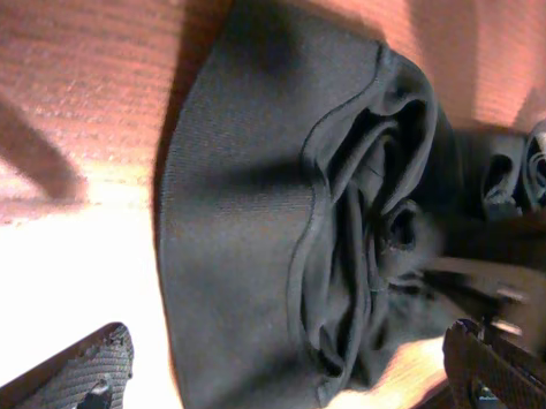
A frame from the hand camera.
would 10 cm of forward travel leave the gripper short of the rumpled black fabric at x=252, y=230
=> No
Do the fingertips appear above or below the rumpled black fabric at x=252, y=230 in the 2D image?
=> Below
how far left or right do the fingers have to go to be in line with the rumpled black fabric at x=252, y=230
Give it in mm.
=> left 14
